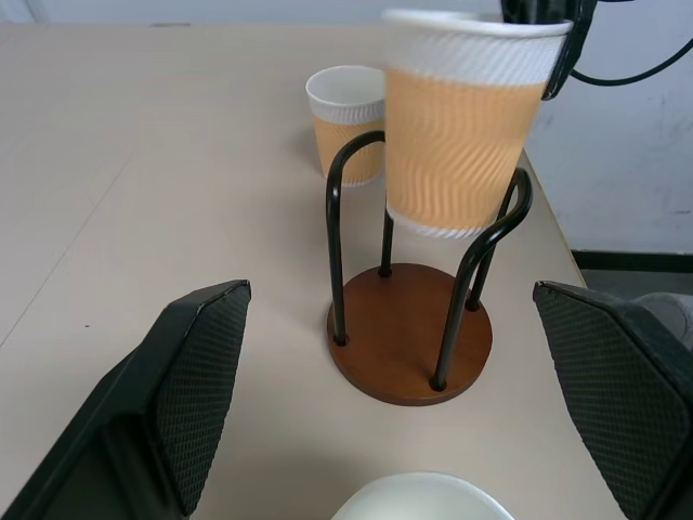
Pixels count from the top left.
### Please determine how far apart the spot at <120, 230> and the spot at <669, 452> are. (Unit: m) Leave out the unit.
0.374

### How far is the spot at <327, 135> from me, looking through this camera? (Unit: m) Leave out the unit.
0.343

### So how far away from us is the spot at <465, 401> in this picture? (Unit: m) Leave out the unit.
0.251

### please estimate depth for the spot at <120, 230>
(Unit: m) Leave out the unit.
0.348

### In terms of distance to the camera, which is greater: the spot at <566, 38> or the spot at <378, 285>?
spot at <378, 285>

